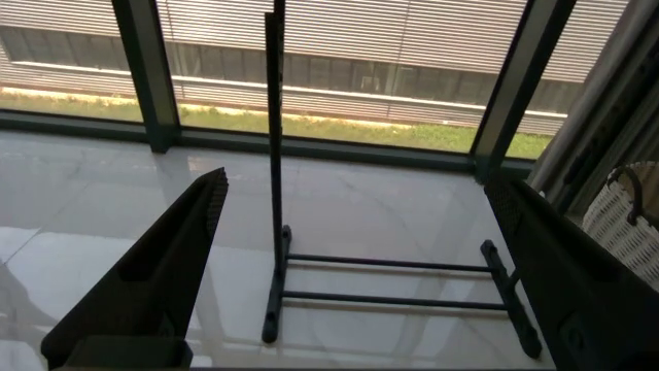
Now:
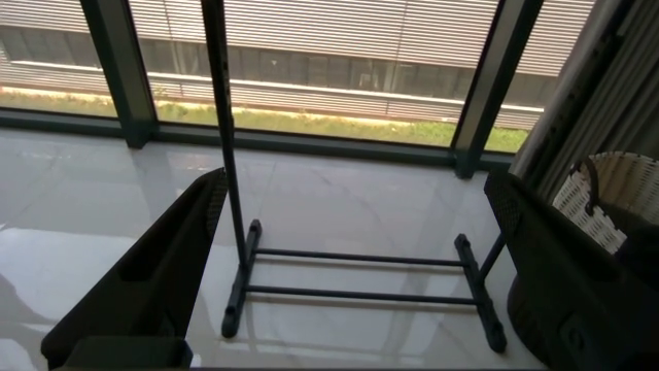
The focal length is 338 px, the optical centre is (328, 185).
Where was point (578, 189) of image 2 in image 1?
[617, 198]
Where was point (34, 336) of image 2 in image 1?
hidden
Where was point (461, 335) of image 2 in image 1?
[496, 341]
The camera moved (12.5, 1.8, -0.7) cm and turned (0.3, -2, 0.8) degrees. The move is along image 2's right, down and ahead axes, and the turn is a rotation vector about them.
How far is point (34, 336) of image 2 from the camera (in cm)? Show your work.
Match in image 1: hidden, so can't triangulate
Depth ≈ 70.3 cm
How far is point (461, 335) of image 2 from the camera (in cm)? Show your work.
Match in image 1: (496, 341)
Lens distortion: small
Corrected for the turn = (496, 341) rotated by (-0.3, 2, -0.8) degrees = (514, 344)
Disparity in x = 514 - 461 = 53 px
Pixels from centre = 514 - 328 = 186 px
Depth = (focal length · move right - pixels from centre · move ahead) / disparity = (338 · 12.5 - 186 · (-0.7)) / 53 = (4225 - (-130.2)) / 53 = 4355.2 / 53 = 82.2 cm
